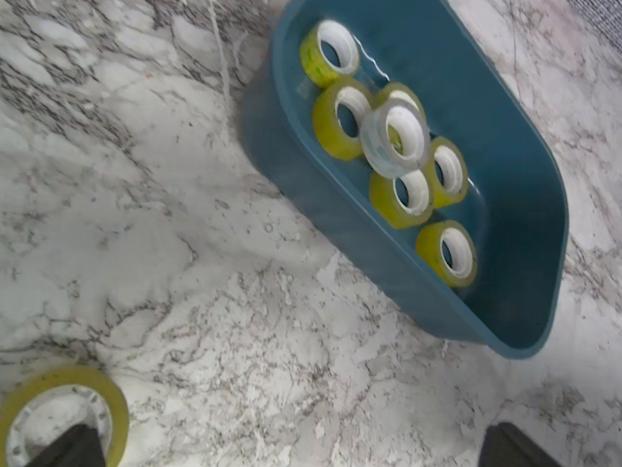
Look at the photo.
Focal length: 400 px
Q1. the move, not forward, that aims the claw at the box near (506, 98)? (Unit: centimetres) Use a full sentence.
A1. In the wrist camera view, aligning the jaws with the box near (506, 98) takes a move of 15.6 cm right and 2.9 cm up.

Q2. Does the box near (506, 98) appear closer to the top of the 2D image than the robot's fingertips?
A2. Yes.

